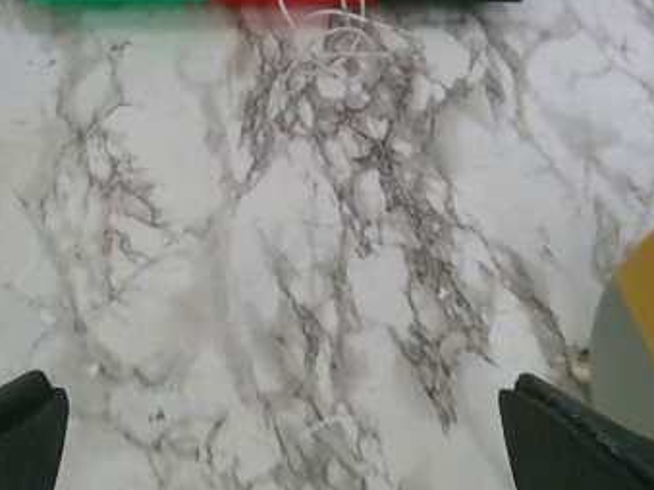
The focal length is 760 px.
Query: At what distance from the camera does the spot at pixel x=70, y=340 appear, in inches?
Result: 16.9
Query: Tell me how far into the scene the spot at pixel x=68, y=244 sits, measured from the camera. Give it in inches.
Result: 18.0
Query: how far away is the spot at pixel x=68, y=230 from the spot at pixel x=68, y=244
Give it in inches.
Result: 0.4
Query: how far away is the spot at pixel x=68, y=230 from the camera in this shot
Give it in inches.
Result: 18.2
